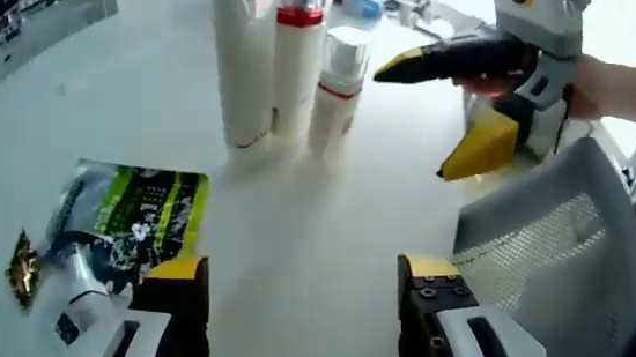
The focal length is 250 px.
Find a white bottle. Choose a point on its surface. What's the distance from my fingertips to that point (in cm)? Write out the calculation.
Where the fingertips would meet: pixel (289, 248), depth: about 12.4 cm
White bottle: pixel (347, 57), depth: about 14.8 cm
Ahead = object depth - fingertip depth = 14.8 - 12.4 = 2.4 cm
Right of the fingertips: about 3.7 cm
Down from the fingertips: about -11.3 cm
Straight-line distance = sqrt(ahead^2 + right^2 + down^2) = sqrt(2.4^2 + 3.7^2 + (-11.3)^2) = 12.1 cm
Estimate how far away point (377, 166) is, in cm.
23.2
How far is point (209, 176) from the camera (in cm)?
20.2
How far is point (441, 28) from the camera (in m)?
0.919
